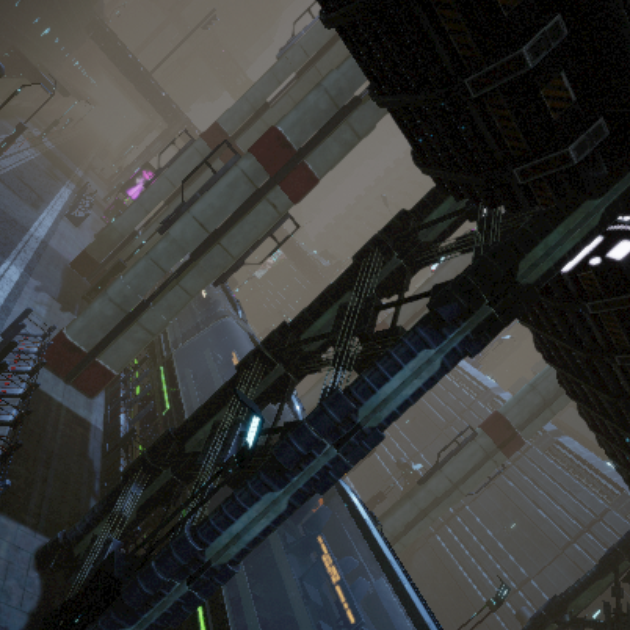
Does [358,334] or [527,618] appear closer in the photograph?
[358,334]

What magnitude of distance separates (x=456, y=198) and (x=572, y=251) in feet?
6.24

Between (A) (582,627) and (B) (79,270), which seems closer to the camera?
(A) (582,627)

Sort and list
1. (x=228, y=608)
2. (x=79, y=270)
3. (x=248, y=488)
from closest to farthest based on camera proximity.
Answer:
(x=248, y=488), (x=228, y=608), (x=79, y=270)

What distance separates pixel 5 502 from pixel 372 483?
113 feet

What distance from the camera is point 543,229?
7.10m

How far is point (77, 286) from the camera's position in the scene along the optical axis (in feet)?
75.4

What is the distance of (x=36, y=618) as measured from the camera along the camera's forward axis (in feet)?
27.6

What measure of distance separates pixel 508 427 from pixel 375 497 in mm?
13854

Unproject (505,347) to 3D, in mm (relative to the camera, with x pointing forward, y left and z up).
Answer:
(72562, -26301, -4483)

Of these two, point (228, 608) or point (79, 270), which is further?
point (79, 270)

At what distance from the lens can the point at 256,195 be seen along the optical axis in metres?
15.2

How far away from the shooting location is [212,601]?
32.4 feet

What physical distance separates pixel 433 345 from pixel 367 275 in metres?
2.22

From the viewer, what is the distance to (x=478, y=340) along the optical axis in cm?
737

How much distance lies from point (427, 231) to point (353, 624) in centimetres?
687

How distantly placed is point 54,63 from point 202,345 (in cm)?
4766

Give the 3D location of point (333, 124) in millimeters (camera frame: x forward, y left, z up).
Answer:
(15248, -486, 5752)

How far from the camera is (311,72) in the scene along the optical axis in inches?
971

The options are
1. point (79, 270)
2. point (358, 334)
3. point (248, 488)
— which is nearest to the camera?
point (248, 488)

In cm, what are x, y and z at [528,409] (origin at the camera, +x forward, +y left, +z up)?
(2271, -923, -413)

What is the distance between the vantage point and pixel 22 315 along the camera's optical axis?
14.1 m

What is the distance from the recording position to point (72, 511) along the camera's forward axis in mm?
11182
